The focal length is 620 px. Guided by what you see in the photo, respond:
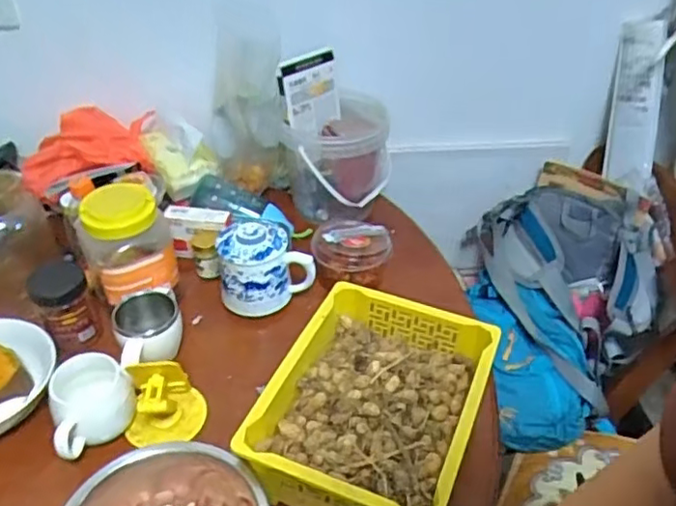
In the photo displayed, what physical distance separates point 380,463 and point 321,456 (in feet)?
0.199

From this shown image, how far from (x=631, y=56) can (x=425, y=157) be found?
0.368 meters

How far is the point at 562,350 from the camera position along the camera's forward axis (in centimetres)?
111.6

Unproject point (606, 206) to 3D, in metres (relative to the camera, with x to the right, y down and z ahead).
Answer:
(0.451, -0.079, 1.036)

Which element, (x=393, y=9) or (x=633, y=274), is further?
(x=633, y=274)

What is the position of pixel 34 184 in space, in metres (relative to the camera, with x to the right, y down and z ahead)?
(-0.499, -0.112, 1.016)

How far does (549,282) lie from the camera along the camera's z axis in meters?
1.099

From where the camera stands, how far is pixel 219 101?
96.7 centimetres

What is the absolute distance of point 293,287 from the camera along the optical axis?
88.9 cm

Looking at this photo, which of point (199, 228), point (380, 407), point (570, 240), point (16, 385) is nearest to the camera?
point (380, 407)

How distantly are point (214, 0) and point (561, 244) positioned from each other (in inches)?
27.00

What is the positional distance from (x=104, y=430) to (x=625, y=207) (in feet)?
2.867

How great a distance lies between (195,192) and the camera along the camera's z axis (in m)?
0.982

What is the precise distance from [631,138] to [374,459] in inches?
28.82

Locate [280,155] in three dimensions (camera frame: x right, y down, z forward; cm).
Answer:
(-9.5, -16.0, 101.9)

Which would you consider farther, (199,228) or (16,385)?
(199,228)

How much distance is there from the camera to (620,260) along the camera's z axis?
3.539ft

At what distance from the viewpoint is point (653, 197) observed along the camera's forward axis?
105.6 cm

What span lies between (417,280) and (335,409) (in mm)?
440

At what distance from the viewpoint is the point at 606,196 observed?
1059 millimetres

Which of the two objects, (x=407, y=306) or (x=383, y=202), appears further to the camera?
(x=383, y=202)

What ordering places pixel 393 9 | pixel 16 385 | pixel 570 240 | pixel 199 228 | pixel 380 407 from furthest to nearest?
pixel 570 240 → pixel 199 228 → pixel 16 385 → pixel 380 407 → pixel 393 9

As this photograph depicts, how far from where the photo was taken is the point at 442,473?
1.944 ft
